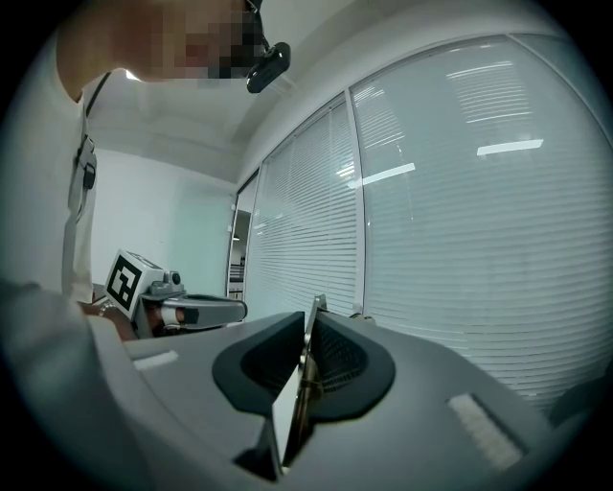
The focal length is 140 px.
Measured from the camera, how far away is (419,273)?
1.132 ft

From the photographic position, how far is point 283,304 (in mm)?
777

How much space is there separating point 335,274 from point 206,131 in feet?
10.12

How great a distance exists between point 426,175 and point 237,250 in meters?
2.59

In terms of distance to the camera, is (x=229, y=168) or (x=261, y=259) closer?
(x=261, y=259)

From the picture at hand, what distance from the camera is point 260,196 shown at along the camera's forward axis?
1.33 metres

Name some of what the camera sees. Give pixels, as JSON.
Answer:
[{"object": "blinds", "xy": [480, 144]}]

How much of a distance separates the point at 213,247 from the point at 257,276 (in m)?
1.27

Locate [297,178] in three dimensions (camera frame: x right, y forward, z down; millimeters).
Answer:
(-72, 905, -413)

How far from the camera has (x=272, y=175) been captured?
4.009 ft

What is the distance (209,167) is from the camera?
1.91m

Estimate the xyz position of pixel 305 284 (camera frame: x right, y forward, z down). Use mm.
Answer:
(-16, 689, 209)

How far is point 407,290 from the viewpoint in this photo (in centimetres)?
36.1

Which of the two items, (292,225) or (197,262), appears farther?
(197,262)

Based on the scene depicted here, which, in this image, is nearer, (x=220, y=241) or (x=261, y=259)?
(x=261, y=259)

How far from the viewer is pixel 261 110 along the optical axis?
169.8 cm

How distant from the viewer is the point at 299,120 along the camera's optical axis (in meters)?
0.98

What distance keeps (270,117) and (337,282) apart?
2.29 m
